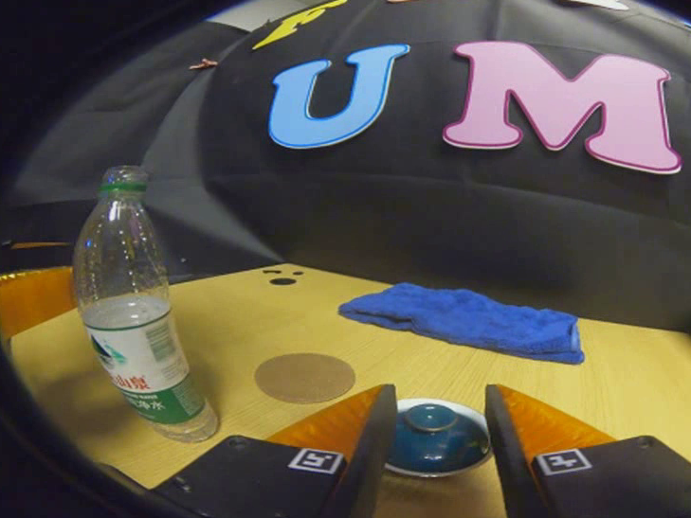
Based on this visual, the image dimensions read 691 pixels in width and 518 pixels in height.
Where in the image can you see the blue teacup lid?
(436, 437)

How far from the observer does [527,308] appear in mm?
423

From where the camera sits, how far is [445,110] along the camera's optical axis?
0.453 meters

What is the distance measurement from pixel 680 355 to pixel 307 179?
0.805 metres

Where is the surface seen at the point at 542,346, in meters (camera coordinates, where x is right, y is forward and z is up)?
(0.237, 0.298, -0.123)

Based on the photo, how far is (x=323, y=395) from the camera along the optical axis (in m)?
0.260

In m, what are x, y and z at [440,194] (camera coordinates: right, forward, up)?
(0.160, 0.499, 0.130)

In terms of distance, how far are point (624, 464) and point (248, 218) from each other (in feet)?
2.881

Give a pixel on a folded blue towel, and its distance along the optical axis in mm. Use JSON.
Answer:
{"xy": [465, 319], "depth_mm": 418}

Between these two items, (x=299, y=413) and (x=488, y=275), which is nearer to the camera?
(x=299, y=413)

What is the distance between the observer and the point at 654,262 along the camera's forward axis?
29.4 centimetres

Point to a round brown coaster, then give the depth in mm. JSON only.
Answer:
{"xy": [303, 377], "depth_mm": 295}

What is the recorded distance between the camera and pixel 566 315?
1.218 ft

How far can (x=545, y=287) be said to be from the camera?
1.414 ft

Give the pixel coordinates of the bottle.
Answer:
(133, 312)

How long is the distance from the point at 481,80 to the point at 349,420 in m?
0.566

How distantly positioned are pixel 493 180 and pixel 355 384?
0.402 metres

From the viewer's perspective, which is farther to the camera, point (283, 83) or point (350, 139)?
point (283, 83)

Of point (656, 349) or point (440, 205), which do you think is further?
point (440, 205)

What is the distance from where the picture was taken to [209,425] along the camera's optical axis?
189mm

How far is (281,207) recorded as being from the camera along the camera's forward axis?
2.406ft
